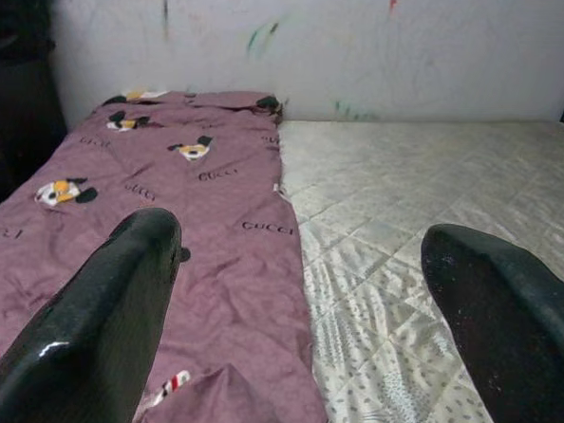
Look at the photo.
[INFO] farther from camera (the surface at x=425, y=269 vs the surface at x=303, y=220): the surface at x=303, y=220
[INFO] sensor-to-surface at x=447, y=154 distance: 116.8cm
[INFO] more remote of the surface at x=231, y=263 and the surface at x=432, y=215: the surface at x=432, y=215
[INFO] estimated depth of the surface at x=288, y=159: 109.3cm
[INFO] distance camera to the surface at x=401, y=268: 69.9cm
